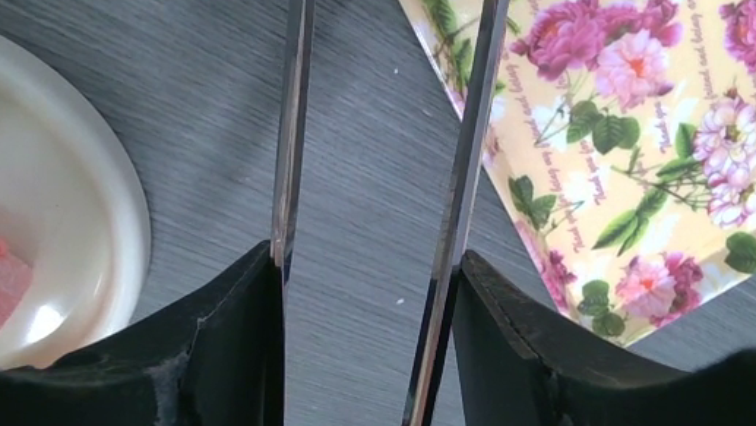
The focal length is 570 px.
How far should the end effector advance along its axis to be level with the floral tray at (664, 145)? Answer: 9.4 cm
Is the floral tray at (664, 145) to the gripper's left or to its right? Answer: right
